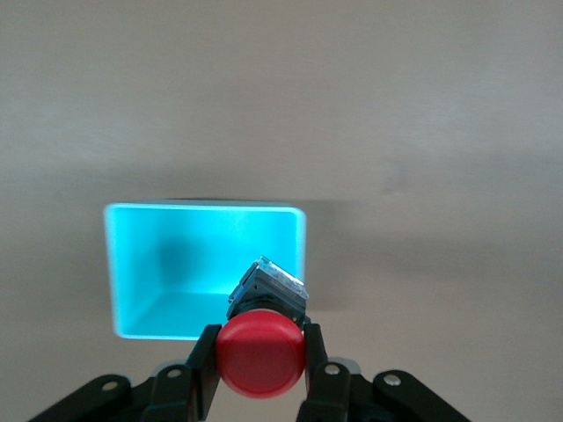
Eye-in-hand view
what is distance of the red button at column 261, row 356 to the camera About 0.136 m.
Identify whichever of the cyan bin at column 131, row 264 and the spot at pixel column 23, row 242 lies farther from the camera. The spot at pixel column 23, row 242.
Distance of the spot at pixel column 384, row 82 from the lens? About 0.295 m.
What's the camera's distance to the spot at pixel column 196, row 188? About 0.315 m.
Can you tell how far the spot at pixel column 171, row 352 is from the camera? About 0.347 m.
